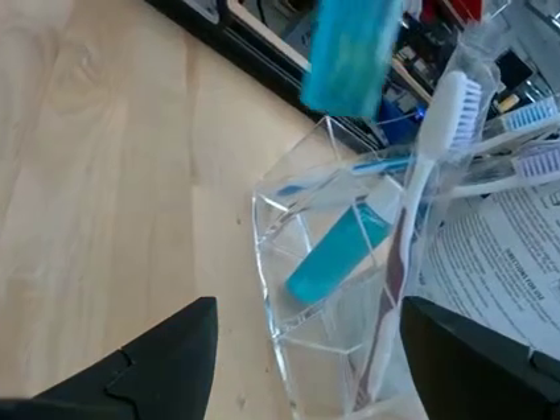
> From the camera's view, to which side is the white cap located at (385, 200) displaced from the gripper, left or right?
right
> If the camera pans steadily, which direction, right or left, makes the white cap located at (385, 200) drop out of view soonest?
left
